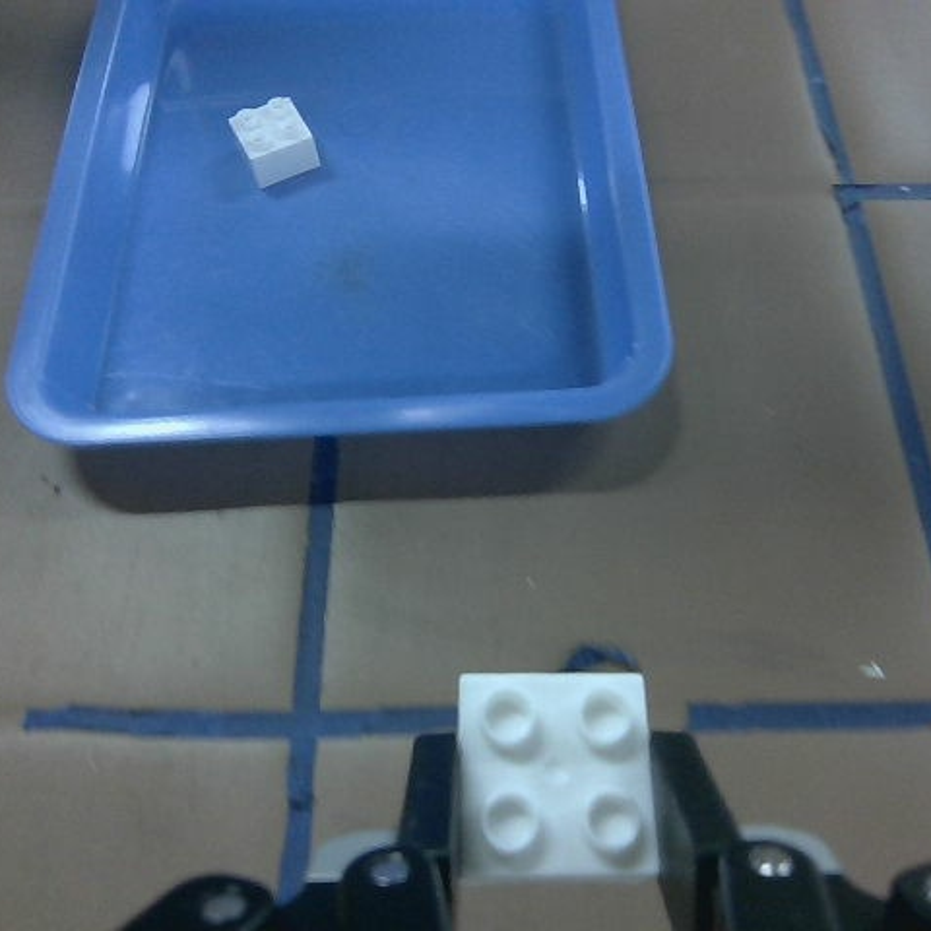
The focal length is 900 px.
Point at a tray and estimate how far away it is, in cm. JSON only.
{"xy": [454, 276], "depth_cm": 41.2}
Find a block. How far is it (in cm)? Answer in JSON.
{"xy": [553, 747], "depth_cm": 14.9}
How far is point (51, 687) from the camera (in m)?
0.330
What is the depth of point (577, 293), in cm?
40.4
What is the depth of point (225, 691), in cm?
32.7
